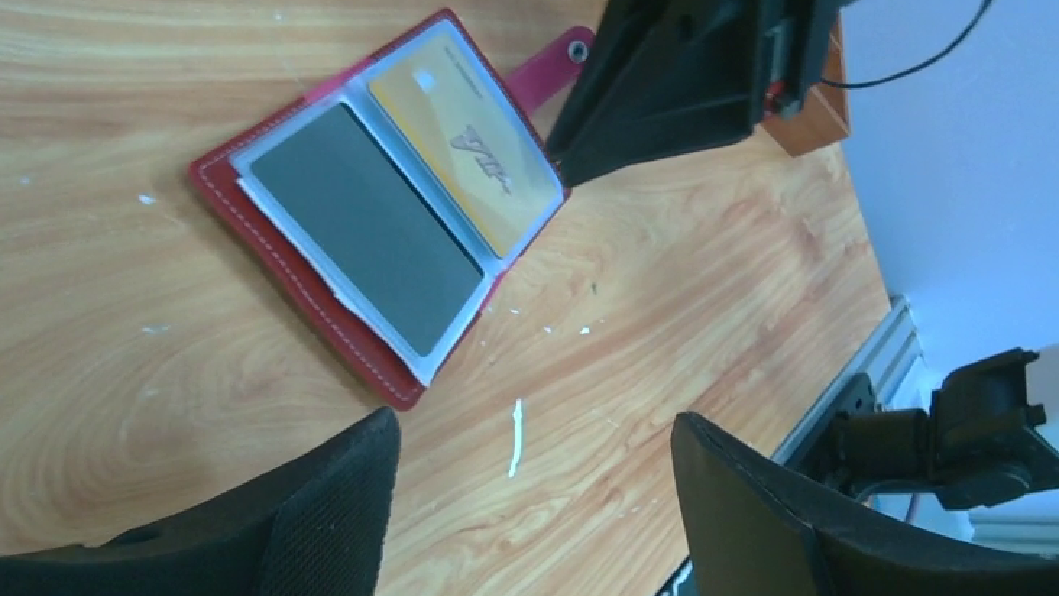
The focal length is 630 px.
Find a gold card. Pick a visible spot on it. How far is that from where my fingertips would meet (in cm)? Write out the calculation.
Where the fingertips would meet: at (534, 421), depth ~ 14.9 cm
Gold card: at (447, 106), depth ~ 25.7 cm
Forward = object depth - fingertip depth = 25.7 - 14.9 = 10.8 cm
Right of the fingertips ~ -3.6 cm
Down from the fingertips ~ -11.6 cm
Straight-line distance = sqrt(forward**2 + right**2 + down**2) = sqrt(10.8**2 + (-3.6)**2 + (-11.6)**2) = 16.3 cm
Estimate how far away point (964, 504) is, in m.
0.415
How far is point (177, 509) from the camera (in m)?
0.178
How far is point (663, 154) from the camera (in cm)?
25.7
